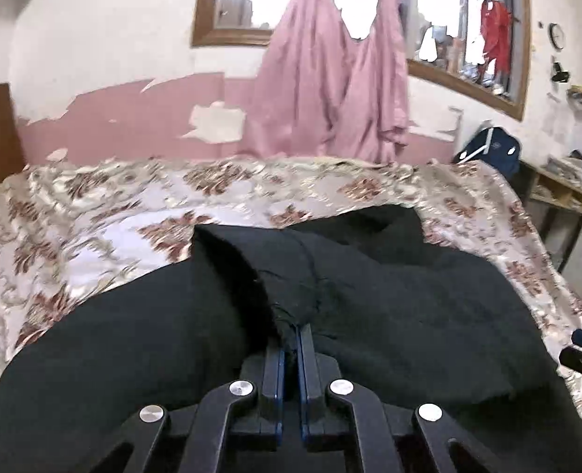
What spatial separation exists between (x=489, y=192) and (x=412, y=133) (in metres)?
0.434

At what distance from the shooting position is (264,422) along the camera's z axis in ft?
0.215

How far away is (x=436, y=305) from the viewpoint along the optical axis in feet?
0.781

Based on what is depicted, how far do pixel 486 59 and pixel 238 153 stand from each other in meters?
1.399

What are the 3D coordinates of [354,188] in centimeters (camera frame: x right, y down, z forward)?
(19.8, -15.0, 87.5)

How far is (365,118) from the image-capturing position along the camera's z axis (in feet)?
3.389

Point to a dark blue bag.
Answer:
(490,149)

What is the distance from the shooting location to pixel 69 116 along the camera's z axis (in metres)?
0.863

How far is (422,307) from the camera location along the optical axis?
9.18 inches

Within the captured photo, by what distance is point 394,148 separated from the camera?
3.750 feet

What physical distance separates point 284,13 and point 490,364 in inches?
45.75

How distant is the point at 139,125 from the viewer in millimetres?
970

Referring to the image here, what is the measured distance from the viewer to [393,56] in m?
0.942

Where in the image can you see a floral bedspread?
[73,232]

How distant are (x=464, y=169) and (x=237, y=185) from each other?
933 millimetres

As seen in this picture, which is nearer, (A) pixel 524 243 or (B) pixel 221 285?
(B) pixel 221 285

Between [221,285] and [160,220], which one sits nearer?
[221,285]

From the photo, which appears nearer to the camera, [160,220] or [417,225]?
[417,225]

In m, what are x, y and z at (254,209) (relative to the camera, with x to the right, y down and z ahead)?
(-0.088, -0.067, 0.697)

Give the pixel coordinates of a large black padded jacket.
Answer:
[385,306]
